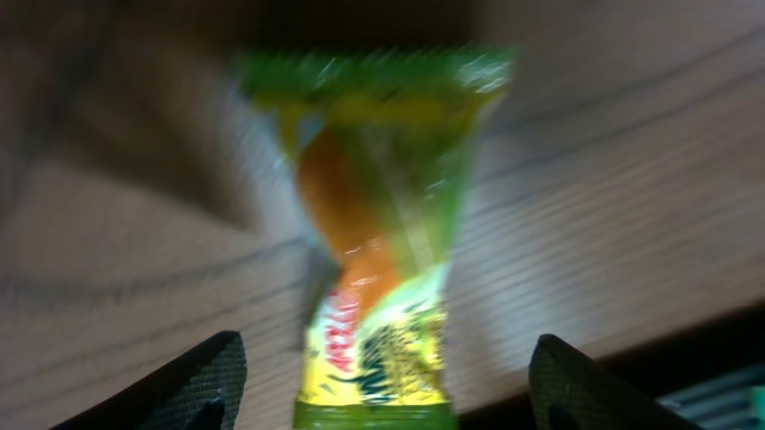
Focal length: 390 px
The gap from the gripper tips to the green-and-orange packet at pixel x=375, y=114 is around 5.7 centimeters.
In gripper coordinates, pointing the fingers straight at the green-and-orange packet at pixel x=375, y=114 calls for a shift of 0.1 centimeters left and 5.6 centimeters up.
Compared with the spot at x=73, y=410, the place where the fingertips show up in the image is higher.
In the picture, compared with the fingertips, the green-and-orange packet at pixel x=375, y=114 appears higher.
